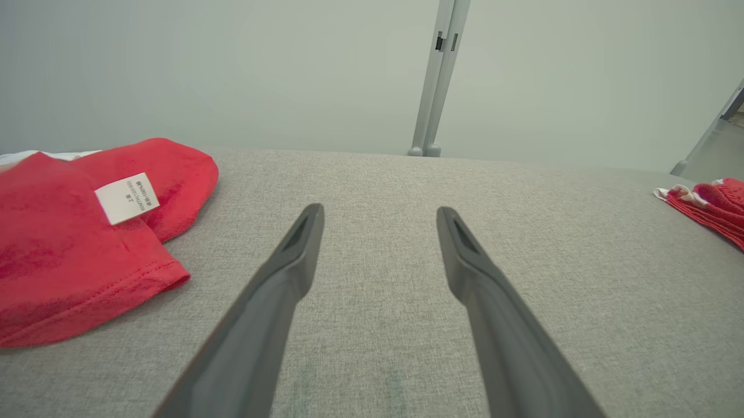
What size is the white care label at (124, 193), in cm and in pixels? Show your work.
True span ≈ 2.4 cm
Edge pixels: (119, 180), (134, 216)
Apparent span = sqrt((134 - 119)^2 + (216 - 180)^2) = 39 px
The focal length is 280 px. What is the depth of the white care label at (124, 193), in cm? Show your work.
Distance = focal length * true span / apparent span = 280 * 2.4 / 39 = 17.2 cm
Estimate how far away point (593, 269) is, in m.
0.230
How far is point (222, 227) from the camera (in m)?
0.227
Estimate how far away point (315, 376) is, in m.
0.147
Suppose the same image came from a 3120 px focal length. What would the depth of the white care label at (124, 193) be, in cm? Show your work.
Distance = focal length * true span / apparent span = 3120 * 2.4 / 39 = 192.0 cm
